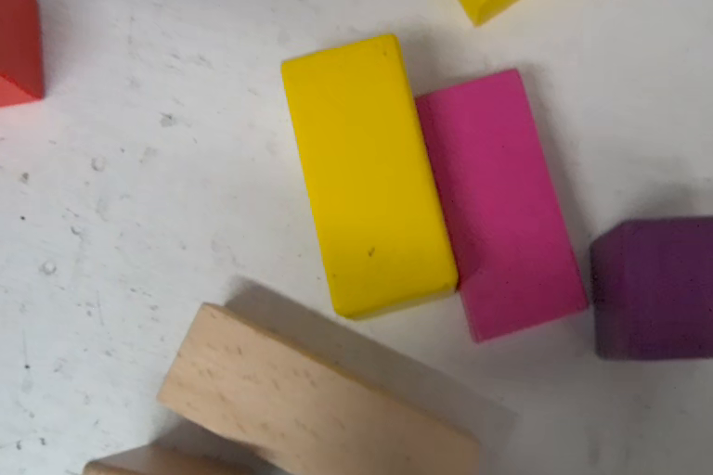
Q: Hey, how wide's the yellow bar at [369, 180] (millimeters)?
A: That'd be about 28 millimeters.
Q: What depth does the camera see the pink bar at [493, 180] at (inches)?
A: That's 6.1 inches.
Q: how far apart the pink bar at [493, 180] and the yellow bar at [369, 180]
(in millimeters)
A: It comes to 32 millimeters.
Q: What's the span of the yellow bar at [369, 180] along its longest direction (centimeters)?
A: I'd guess 5.8 centimeters.
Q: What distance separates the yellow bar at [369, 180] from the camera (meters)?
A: Around 0.142 meters.
